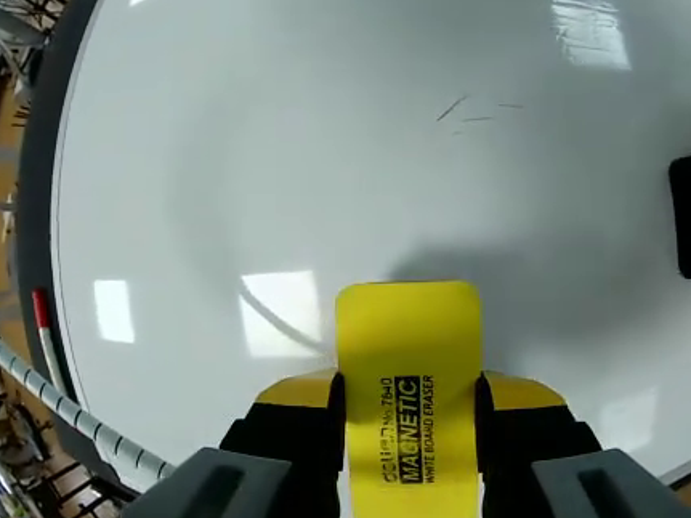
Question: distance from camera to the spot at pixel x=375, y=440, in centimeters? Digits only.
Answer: 10.0

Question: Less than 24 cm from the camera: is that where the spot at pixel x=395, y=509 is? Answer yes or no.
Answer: yes

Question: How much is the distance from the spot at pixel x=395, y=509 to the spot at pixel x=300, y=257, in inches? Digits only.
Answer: 4.8

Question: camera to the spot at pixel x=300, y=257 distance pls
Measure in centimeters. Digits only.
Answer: 16.9

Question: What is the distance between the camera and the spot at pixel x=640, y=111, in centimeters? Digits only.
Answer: 12.2

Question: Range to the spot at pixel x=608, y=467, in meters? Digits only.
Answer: 0.041

